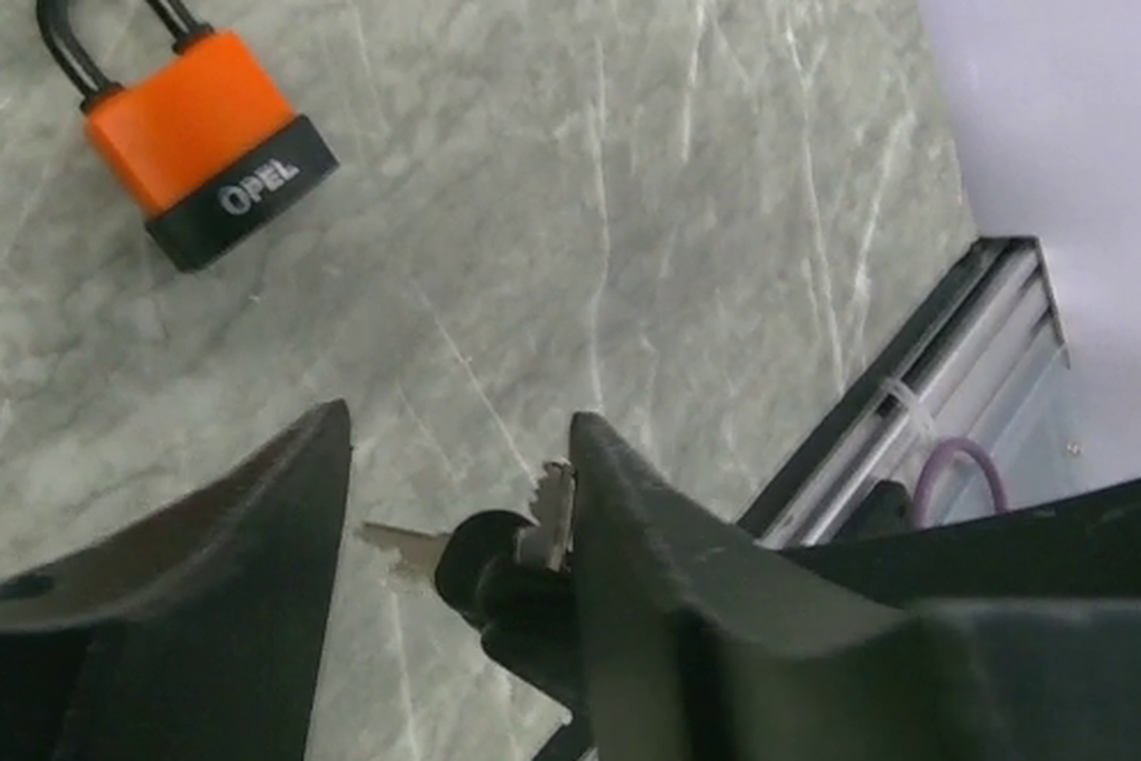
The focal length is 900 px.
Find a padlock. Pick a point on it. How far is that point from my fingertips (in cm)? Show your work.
Where the fingertips would meet: pixel (458, 428), depth: about 14.9 cm
Padlock: pixel (203, 141), depth: about 20.6 cm
Forward = object depth - fingertip depth = 20.6 - 14.9 = 5.7 cm
Right of the fingertips: about -6.1 cm
Down from the fingertips: about -5.9 cm
Straight-line distance = sqrt(forward^2 + right^2 + down^2) = sqrt(5.7^2 + (-6.1)^2 + (-5.9)^2) = 10.2 cm
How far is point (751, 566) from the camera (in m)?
0.08
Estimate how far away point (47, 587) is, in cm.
7.5
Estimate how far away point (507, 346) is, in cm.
28.8
